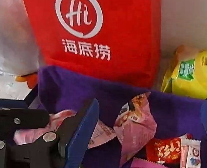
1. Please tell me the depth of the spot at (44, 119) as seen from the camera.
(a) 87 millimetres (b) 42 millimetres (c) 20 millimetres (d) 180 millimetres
(d)
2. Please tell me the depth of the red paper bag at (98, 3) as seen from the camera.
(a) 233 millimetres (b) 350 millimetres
(a)
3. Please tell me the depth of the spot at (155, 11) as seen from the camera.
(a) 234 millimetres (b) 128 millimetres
(a)
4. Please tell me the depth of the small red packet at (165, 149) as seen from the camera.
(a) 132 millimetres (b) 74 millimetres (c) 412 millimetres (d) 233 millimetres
(d)
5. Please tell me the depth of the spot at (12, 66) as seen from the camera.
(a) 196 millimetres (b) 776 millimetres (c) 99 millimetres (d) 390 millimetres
(d)
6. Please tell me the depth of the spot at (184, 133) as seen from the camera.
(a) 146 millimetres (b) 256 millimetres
(b)
